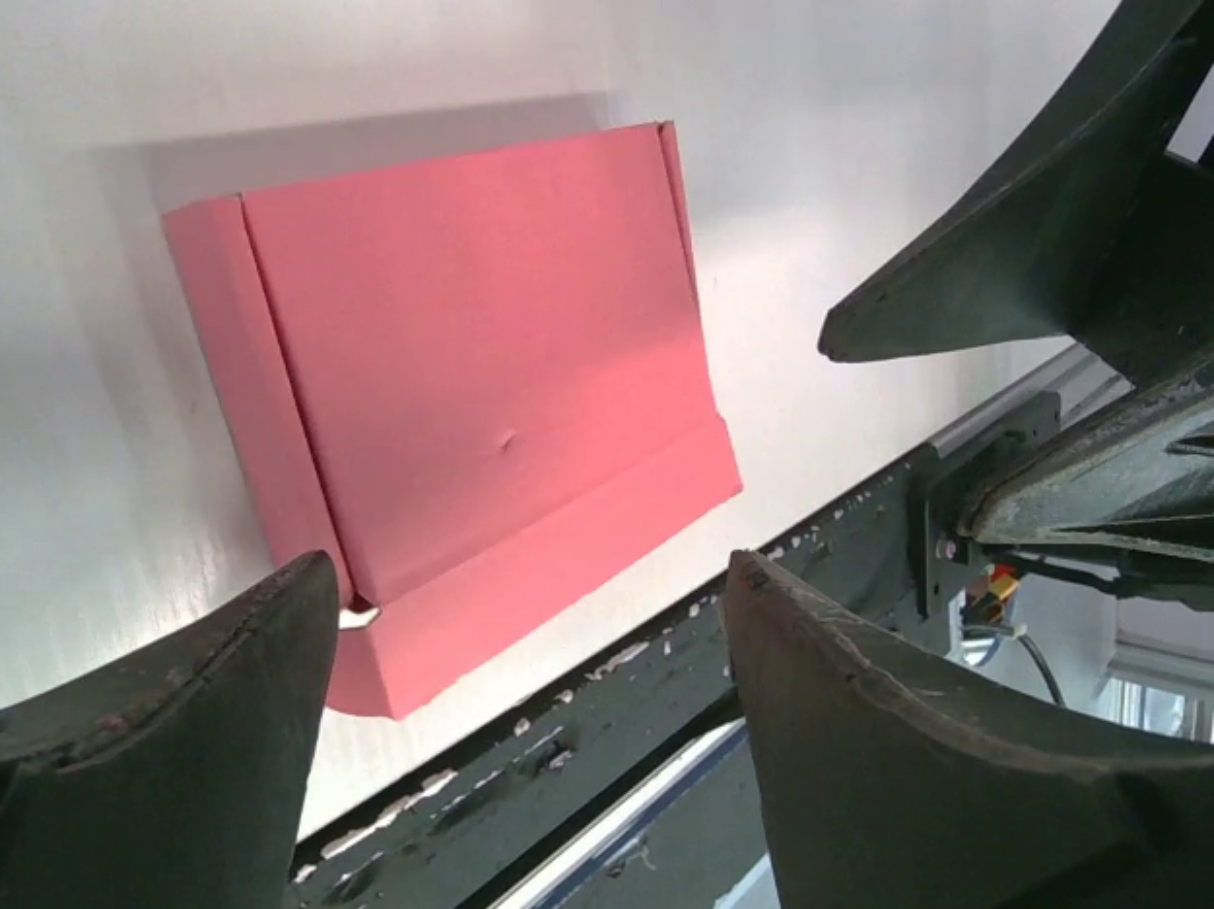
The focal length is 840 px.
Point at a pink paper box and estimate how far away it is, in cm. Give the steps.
Pixel: (445, 309)
Edge pixels: (416, 163), (508, 646)
Apparent size = √((508 − 416)² + (646 − 163)²) = 492 px
Real size ≈ 10.6 cm
Distance from the camera = focal length × real size / apparent size = 840 × 10.6 / 492 = 18.1 cm
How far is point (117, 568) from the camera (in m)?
0.158
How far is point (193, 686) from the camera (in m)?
0.087
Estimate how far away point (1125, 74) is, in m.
0.184
